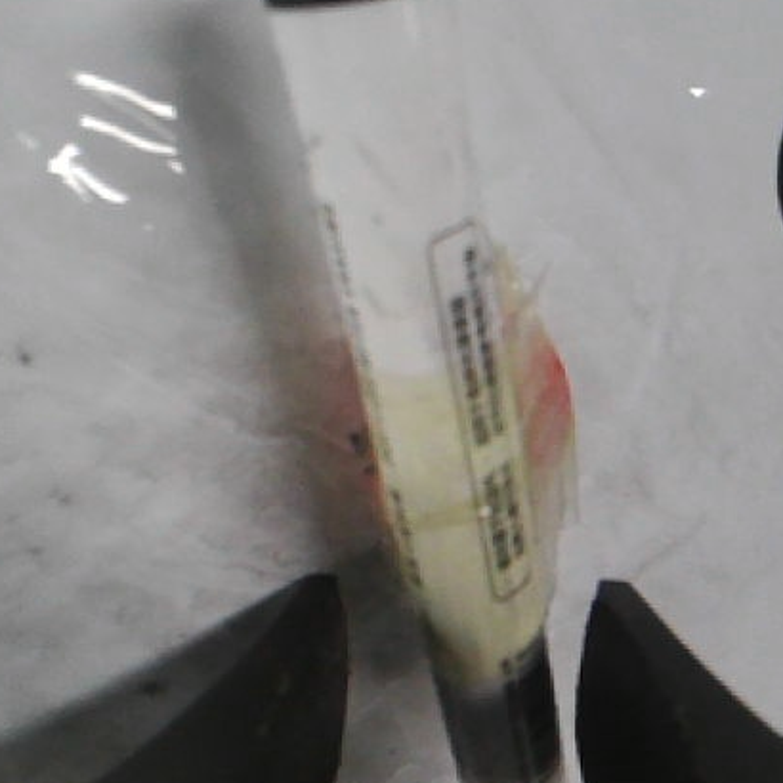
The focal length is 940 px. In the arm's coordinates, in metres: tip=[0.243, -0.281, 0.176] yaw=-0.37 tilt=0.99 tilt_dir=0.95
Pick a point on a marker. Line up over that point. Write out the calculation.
Marker: pixel (424, 338)
Going straight down, the gripper lands at: (460, 643)
Offset right in the picture ≈ -0.020 m
Offset up in the picture ≈ 0.016 m
Picture right, in the arm's axes = (cos(yaw), sin(yaw)) = (cos(-0.37), sin(-0.37)) = (0.932, -0.362)
Picture up, in the arm's axes = (-sin(yaw), cos(yaw)) = (0.362, 0.932)
Move = offset right × picture right + offset up × picture up = -0.020 × (0.932, -0.362) + 0.016 × (0.362, 0.932) = (-0.013, 0.022) m
Target = tip + move = (0.243, -0.281) + (-0.013, 0.022) = (0.230, -0.259) m
Distance to move = √((-0.013)² + 0.022²) = 0.026 m
Lined up before moving (within 0.02 m)? 0.026 ≥ 0.02, so no
